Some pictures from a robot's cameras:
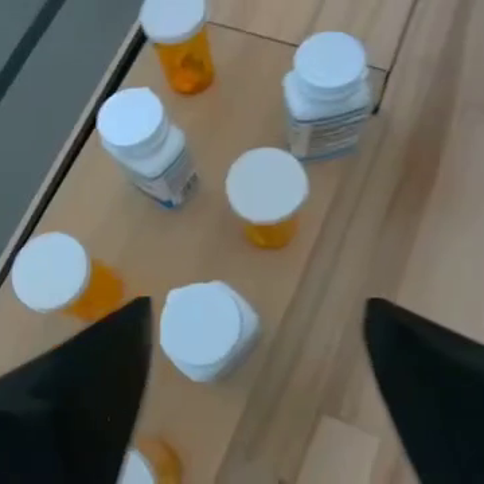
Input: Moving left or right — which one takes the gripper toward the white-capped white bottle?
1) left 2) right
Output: 2)
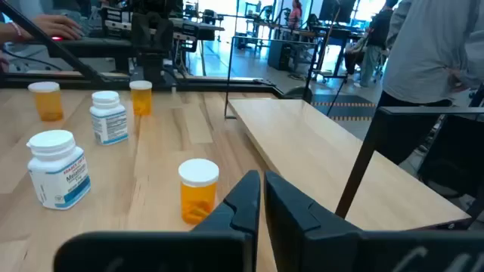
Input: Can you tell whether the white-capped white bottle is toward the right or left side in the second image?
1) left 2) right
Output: 1)
